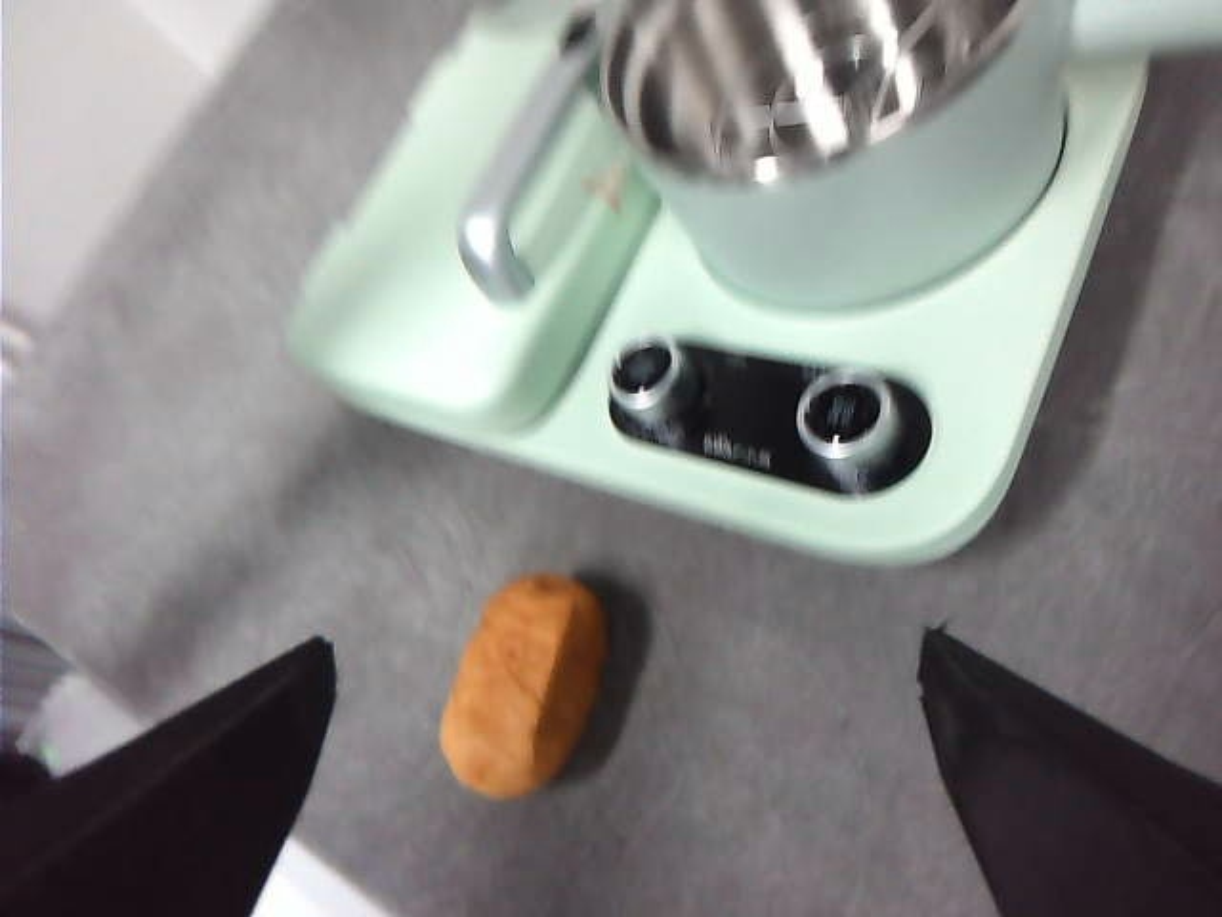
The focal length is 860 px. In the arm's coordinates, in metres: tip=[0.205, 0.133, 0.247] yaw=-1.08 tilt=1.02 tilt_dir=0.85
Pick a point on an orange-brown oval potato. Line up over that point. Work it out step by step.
Orange-brown oval potato: pixel (524, 692)
Where the gripper would land: (956, 854)
Gap right in the picture ~ -0.142 m
Gap up in the picture ~ 0.060 m
Picture right, in the arm's axes = (cos(yaw), sin(yaw)) = (cos(-1.08), sin(-1.08)) = (0.471, -0.882)
Picture up, in the arm's axes = (-sin(yaw), cos(yaw)) = (0.882, 0.471)
Move = gap right * picture right + gap up * picture up = -0.142 * (0.471, -0.882) + 0.060 * (0.882, 0.471) = (-0.014, 0.154) m
Target = tip + move = (0.205, 0.133) + (-0.014, 0.154) = (0.191, 0.287) m
Length of the move = sqrt((-0.014)**2 + 0.154**2) = 0.155 m
Lined up before moving (within 0.02 m)? 0.155 >= 0.02, so no
